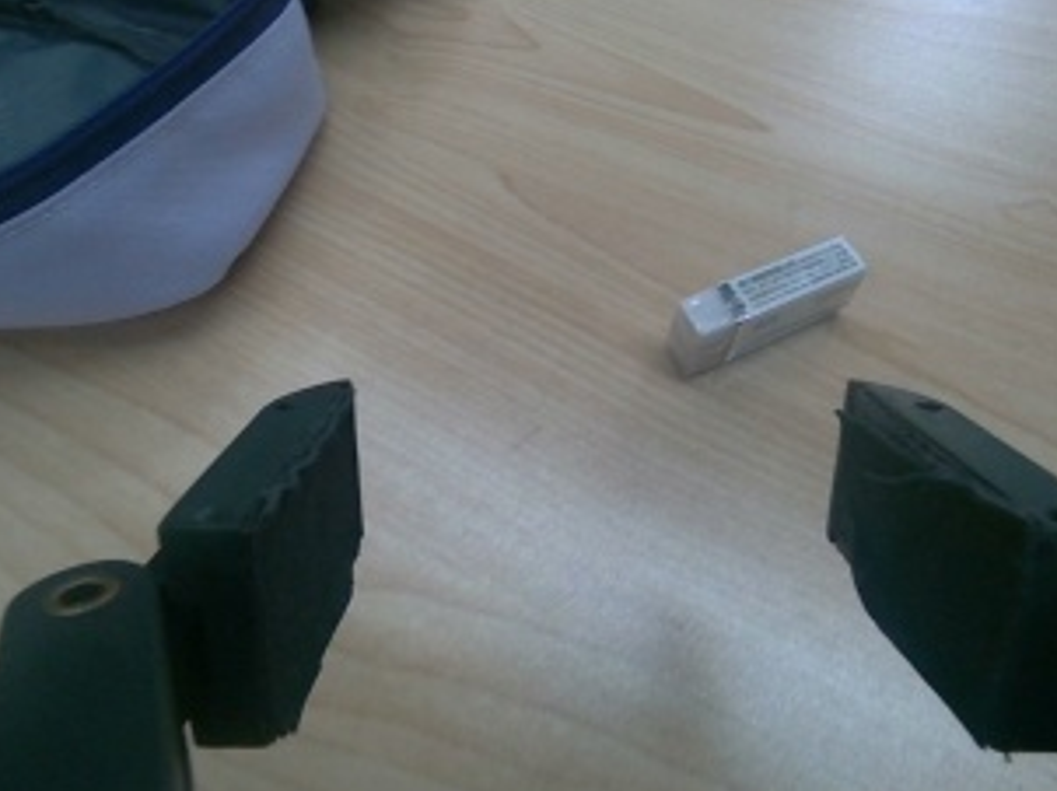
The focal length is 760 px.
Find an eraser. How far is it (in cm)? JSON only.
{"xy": [782, 295], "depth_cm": 16.2}
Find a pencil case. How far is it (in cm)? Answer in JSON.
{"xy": [103, 138], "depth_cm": 14.4}
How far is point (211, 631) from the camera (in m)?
0.068
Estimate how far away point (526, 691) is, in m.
0.143
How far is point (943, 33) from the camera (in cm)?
23.0
